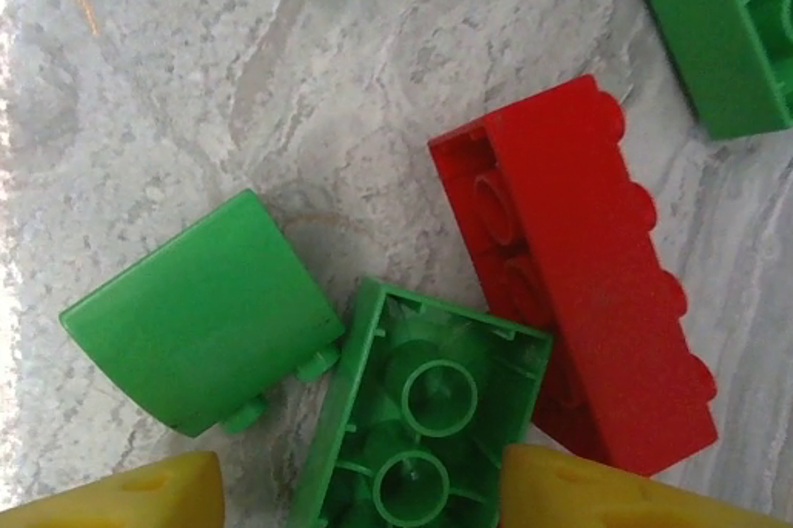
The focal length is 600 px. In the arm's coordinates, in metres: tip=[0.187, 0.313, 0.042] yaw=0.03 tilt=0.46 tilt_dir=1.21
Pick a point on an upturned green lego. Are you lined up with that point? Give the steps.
Upturned green lego: at (419, 471)
Spot straight below the gripper: (353, 458)
Offset right in the image ≈ 0.012 m
Offset up in the image ≈ -0.003 m
Image right, in the arm's axes = (cos(yaw), sin(yaw)) = (cos(0.03), sin(0.03)) = (1.000, 0.030)
Image up, in the arm's axes = (-sin(yaw), cos(yaw)) = (-0.030, 1.000)
Move = offset right × image right + offset up × image up = 0.012 × (1.000, 0.030) + (-0.003) × (-0.030, 1.000) = (0.012, -0.003) m
New position = tip + move = (0.187, 0.313) + (0.012, -0.003) = (0.199, 0.310) m
Distance to move = √(0.012² + (-0.003)²) = 0.012 m
Lined up (within 0.02 m)? 0.012 < 0.02, so yes
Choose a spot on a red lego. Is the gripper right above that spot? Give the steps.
Red lego: at (578, 280)
Spot straight below the gripper: (353, 458)
Offset right in the image ≈ 0.033 m
Offset up in the image ≈ 0.030 m
Image right, in the arm's axes = (cos(yaw), sin(yaw)) = (cos(0.03), sin(0.03)) = (1.000, 0.030)
Image up, in the arm's axes = (-sin(yaw), cos(yaw)) = (-0.030, 1.000)
Move = offset right × image right + offset up × image up = 0.033 × (1.000, 0.030) + 0.030 × (-0.030, 1.000) = (0.032, 0.031) m
New position = tip + move = (0.187, 0.313) + (0.032, 0.031) = (0.219, 0.344) m
Distance to move = √(0.032² + 0.031²) = 0.045 m
Lined up (within 0.02 m)? 0.045 ≥ 0.02, so no
